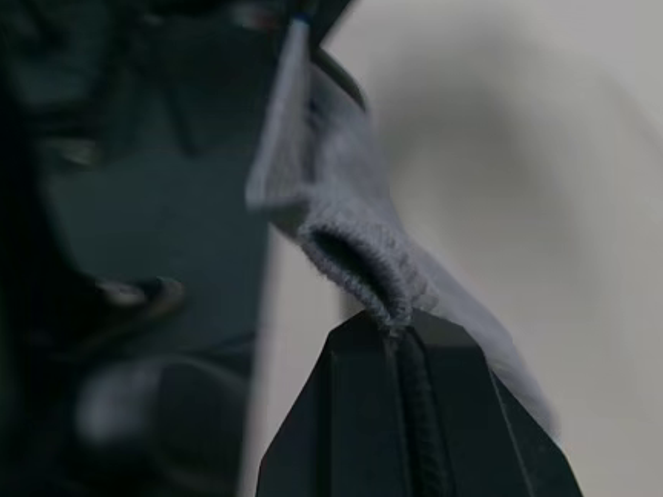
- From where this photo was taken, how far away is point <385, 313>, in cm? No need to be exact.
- 8 cm
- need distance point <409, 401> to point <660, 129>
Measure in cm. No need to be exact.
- 28 cm
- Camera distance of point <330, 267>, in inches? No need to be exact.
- 3 in
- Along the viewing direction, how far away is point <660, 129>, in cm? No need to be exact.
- 29 cm
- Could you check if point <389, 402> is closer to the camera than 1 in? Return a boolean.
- false
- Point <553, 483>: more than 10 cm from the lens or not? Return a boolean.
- false
